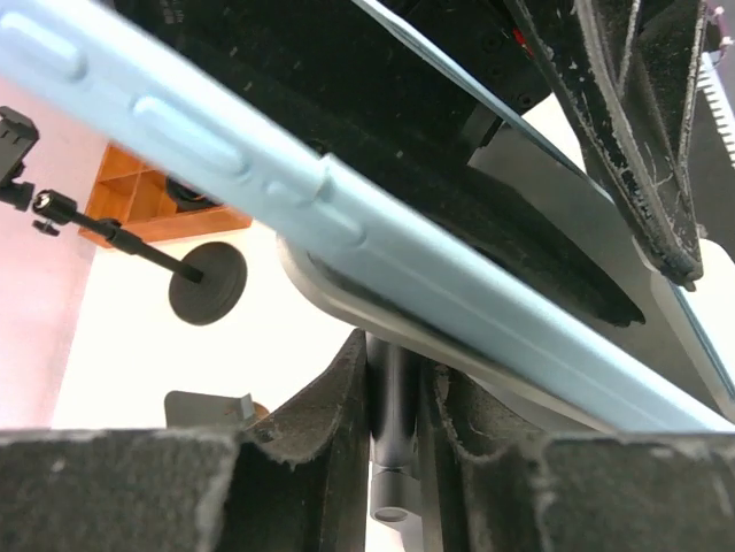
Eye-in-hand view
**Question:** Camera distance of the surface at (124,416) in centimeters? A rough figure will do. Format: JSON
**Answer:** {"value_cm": 63}

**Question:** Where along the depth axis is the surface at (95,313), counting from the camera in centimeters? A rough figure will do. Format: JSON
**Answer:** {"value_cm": 72}

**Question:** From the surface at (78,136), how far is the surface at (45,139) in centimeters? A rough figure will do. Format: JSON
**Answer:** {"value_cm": 6}

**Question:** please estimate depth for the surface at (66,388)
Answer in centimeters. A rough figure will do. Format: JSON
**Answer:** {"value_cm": 69}

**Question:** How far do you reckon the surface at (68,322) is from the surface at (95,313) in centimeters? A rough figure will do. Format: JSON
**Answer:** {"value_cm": 4}

